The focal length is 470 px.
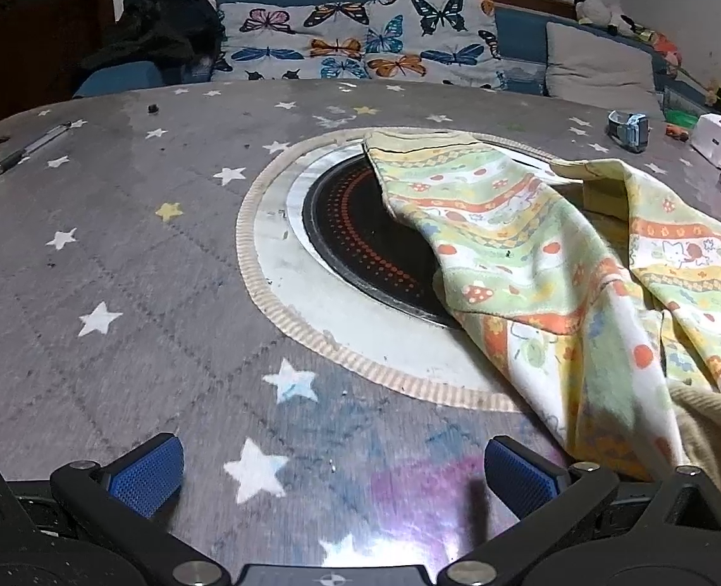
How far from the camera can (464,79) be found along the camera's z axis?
5.918 ft

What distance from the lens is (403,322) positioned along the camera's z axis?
0.231 metres

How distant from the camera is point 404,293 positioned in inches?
9.81

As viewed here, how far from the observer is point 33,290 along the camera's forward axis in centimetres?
23.1

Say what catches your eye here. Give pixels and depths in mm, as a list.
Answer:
- round hotplate [364, 240]: 289 mm

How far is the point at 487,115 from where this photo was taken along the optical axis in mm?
496

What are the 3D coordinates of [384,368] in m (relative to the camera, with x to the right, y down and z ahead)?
(0.010, 0.033, 0.204)

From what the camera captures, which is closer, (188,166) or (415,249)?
(415,249)

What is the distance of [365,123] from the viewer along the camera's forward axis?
440 mm

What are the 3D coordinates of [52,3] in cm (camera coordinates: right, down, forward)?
(-147.5, -146.8, 161.3)

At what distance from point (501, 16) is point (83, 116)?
1946mm

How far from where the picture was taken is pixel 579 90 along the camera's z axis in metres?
1.831

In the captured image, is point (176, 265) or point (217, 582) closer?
point (217, 582)

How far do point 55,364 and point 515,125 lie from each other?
48.0cm

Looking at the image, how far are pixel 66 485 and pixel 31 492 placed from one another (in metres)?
0.013

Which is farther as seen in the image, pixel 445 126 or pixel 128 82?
pixel 128 82

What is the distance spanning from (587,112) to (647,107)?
1732 millimetres

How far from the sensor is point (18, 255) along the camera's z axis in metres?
0.257
